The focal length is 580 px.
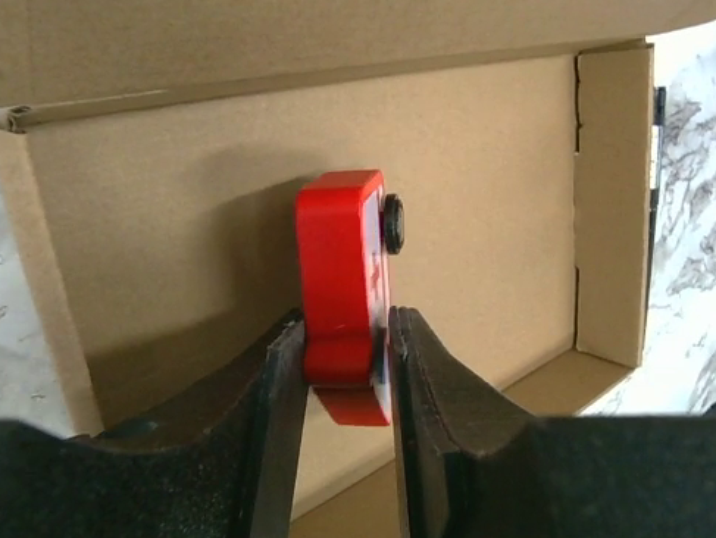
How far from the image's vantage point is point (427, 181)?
0.610ft

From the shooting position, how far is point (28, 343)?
0.129 m

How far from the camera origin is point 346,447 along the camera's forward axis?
188 millimetres

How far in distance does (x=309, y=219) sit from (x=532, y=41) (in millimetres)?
79

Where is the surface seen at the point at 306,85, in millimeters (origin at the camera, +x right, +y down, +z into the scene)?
(-14, -49, 154)

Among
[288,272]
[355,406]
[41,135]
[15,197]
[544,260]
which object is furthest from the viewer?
[544,260]

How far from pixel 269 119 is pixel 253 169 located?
0.014 m

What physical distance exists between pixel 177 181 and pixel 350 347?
0.189ft

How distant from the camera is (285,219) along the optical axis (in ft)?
0.521

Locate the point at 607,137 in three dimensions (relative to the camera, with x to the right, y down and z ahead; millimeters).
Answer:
(96, -51, 217)

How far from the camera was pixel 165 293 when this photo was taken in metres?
0.143

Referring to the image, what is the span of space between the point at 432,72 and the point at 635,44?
0.258ft

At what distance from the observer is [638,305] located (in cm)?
22.9

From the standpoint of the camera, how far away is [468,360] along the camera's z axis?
216mm

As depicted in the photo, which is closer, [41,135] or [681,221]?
[41,135]

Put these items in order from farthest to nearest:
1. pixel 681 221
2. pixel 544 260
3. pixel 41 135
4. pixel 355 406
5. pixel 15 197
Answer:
pixel 681 221 → pixel 544 260 → pixel 355 406 → pixel 41 135 → pixel 15 197

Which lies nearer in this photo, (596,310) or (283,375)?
(283,375)

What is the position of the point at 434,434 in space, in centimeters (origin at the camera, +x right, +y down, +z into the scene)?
(0.9, 2.0, 7.0)

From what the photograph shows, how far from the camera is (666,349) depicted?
12.72 inches

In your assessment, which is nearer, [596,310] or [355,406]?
[355,406]

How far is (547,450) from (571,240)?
22.2 centimetres

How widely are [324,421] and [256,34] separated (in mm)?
119

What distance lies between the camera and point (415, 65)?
165 millimetres
